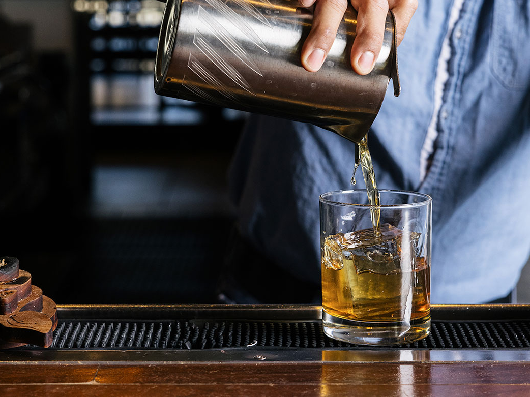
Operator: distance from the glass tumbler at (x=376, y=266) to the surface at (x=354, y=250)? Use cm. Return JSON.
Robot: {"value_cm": 1.9}
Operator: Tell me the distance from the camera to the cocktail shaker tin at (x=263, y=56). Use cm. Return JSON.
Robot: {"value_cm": 83.7}
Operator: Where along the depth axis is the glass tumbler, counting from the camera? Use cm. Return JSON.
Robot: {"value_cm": 84.1}
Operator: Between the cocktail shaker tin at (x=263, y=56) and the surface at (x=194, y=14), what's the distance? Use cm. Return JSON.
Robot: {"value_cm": 5.6}
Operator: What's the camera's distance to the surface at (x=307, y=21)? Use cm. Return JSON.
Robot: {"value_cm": 84.2}
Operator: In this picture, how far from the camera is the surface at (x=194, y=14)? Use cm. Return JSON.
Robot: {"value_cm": 82.4}
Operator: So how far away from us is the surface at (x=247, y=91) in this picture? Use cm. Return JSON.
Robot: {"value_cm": 84.7}
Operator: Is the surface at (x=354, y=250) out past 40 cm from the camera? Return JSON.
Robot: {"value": true}
